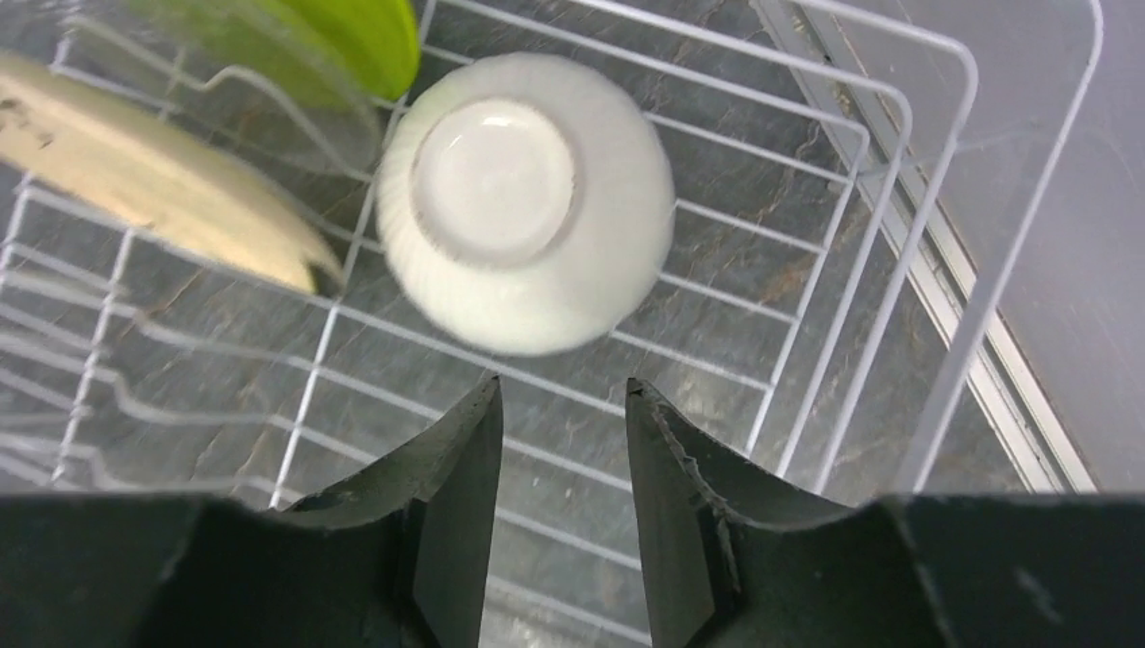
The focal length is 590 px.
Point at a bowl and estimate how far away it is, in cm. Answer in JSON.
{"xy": [525, 203], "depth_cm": 18.2}
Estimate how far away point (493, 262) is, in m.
0.188
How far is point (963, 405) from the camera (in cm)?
25.6
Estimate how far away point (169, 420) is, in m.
0.301
